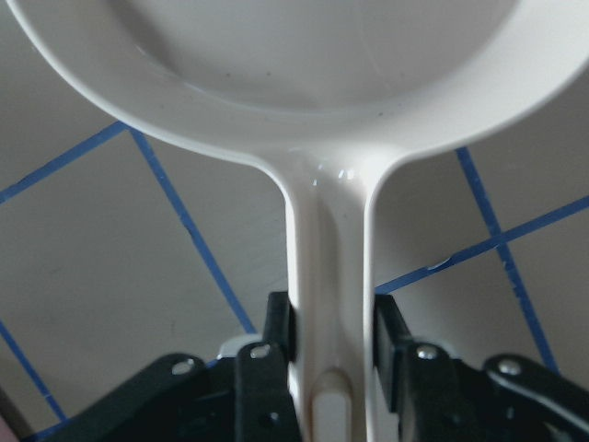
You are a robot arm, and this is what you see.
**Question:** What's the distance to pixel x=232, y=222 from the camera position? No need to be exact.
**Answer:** Close to 37 cm.

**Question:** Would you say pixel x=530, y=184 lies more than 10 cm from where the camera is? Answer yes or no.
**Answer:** yes

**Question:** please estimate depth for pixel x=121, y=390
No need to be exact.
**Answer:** Looks like 9 cm.

